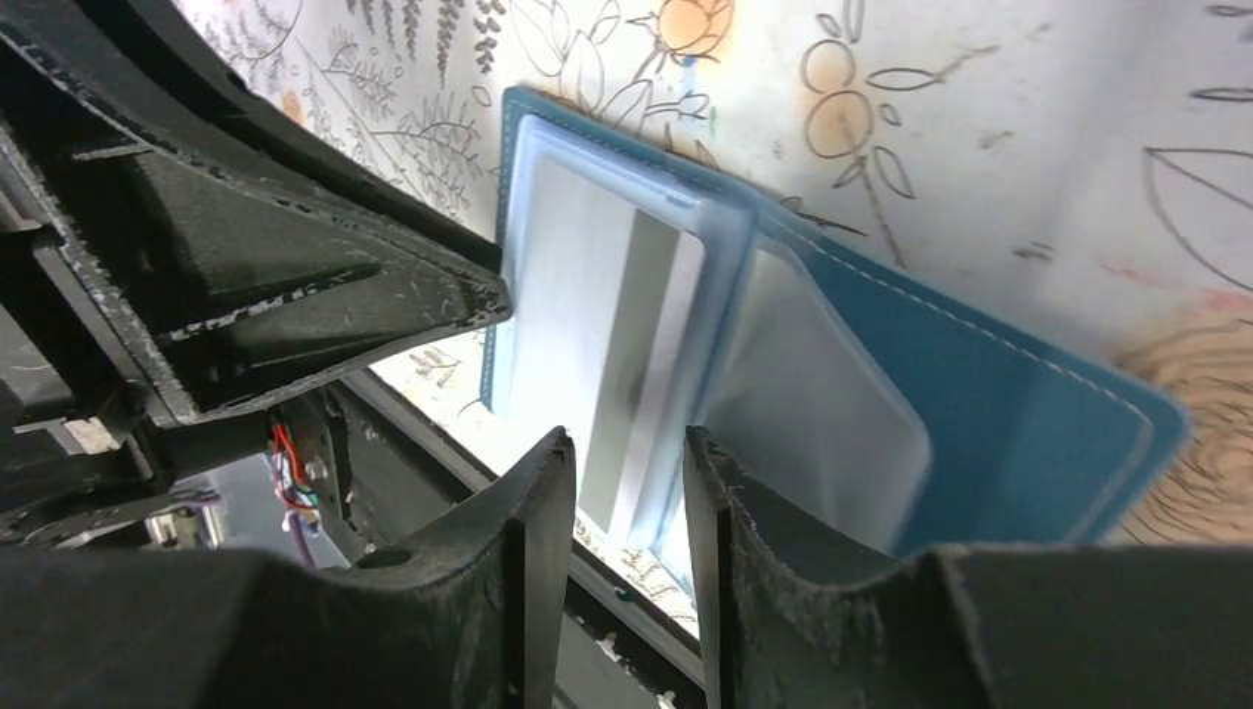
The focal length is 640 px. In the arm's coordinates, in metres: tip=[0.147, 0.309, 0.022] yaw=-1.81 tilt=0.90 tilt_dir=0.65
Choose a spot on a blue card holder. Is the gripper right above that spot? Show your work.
Blue card holder: pixel (1055, 435)
Where the gripper would land: (644, 433)
Gap right in the image: about 0.079 m
Gap up in the image: about 0.023 m
Image right, in the arm's axes = (cos(yaw), sin(yaw)) = (cos(-1.81), sin(-1.81)) = (-0.237, -0.972)
Image up, in the arm's axes = (-sin(yaw), cos(yaw)) = (0.972, -0.237)
Move = gap right * image right + gap up * image up = 0.079 * (-0.237, -0.972) + 0.023 * (0.972, -0.237) = (0.004, -0.082) m
Target = tip + move = (0.147, 0.309) + (0.004, -0.082) = (0.151, 0.227) m
Length of the move = sqrt(0.004^2 + (-0.082)^2) = 0.082 m
Lined up (within 0.02 m)? 0.082 >= 0.02, so no
